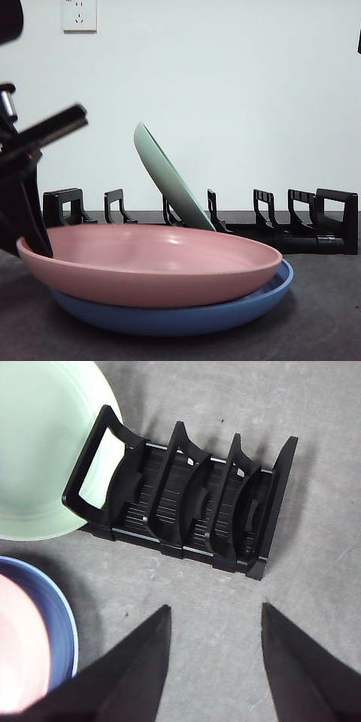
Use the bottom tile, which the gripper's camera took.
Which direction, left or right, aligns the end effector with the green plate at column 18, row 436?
Left, I think.
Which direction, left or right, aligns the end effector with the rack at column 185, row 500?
Left, I think.
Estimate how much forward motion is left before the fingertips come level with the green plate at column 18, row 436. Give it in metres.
About 0.243 m.
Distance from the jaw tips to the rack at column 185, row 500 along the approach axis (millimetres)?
Something like 241 mm.
